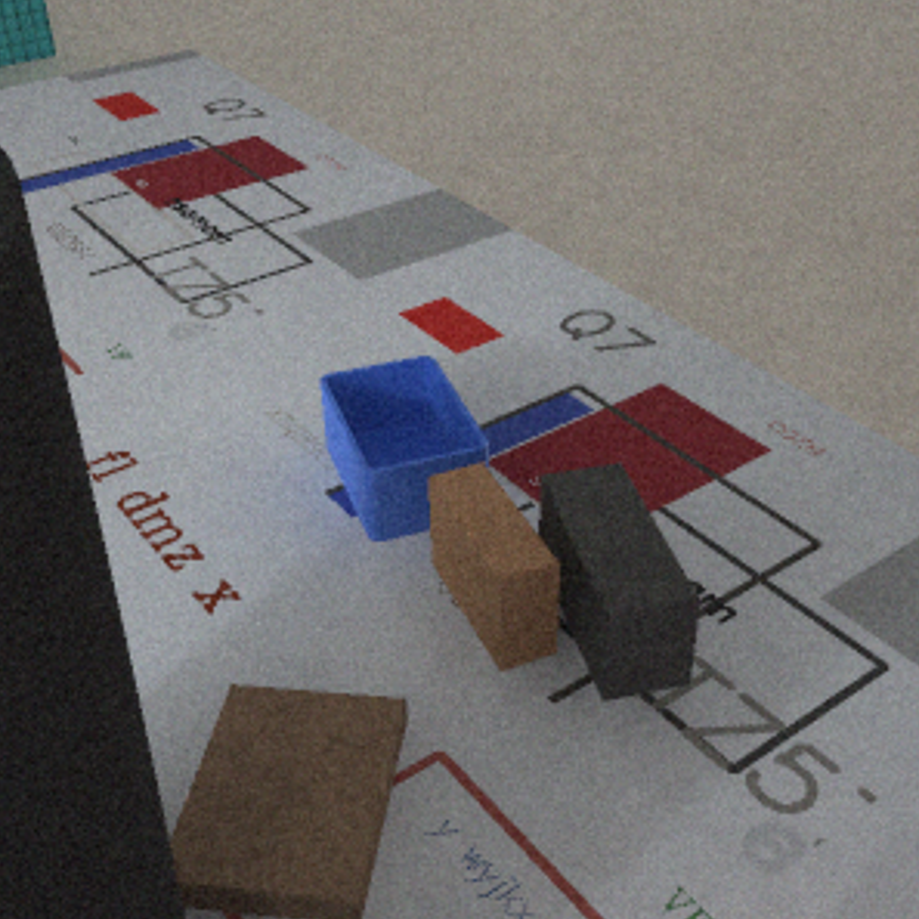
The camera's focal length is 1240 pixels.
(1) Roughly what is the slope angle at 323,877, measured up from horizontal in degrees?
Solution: 0 degrees.
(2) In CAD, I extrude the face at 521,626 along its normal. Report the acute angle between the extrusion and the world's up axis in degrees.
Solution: 90 degrees.
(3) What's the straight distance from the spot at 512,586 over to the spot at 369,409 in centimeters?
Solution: 14cm.
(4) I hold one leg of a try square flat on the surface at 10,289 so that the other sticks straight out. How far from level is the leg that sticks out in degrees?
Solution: 0 degrees.
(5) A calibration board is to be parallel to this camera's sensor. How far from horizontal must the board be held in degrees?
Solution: 54 degrees.
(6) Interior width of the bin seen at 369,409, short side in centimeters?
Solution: 4cm.
